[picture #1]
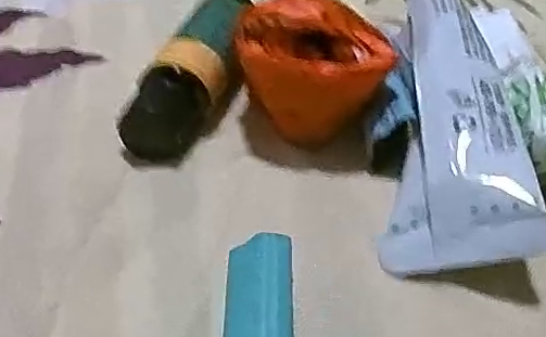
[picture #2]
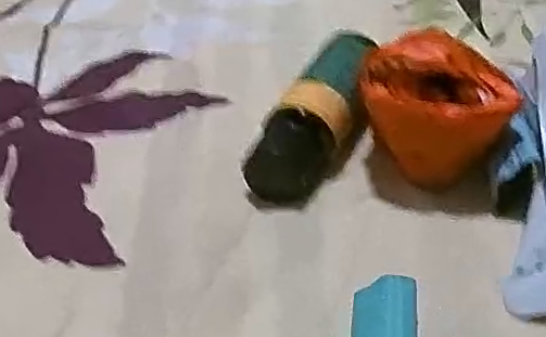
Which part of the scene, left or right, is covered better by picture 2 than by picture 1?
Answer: Left
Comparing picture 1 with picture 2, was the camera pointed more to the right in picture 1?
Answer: Yes
